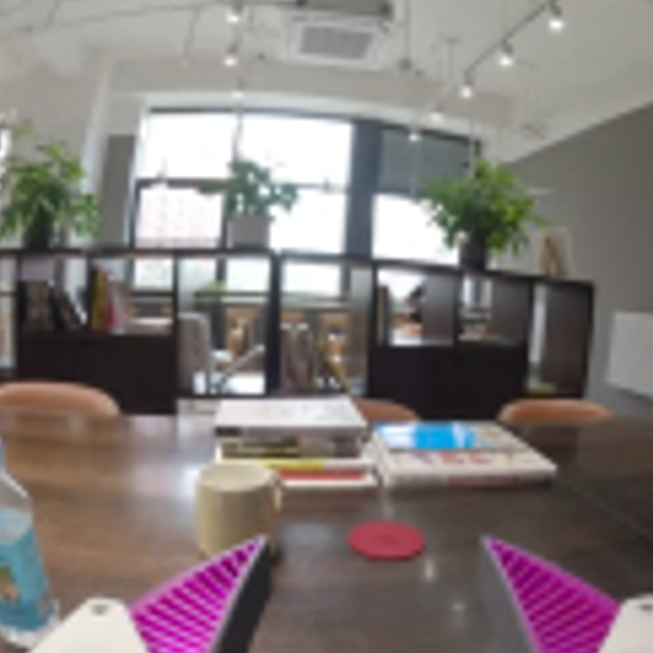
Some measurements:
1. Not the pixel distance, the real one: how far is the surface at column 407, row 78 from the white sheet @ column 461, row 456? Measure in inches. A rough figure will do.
Around 251 inches
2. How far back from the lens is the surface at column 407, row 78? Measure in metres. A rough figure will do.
Around 5.85 metres
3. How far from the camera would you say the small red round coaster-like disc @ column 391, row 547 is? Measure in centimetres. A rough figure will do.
Around 48 centimetres
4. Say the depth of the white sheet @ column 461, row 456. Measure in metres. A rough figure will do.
Around 0.73 metres
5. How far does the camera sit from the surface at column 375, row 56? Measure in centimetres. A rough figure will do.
Around 362 centimetres
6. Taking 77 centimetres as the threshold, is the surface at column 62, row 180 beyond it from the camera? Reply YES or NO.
YES
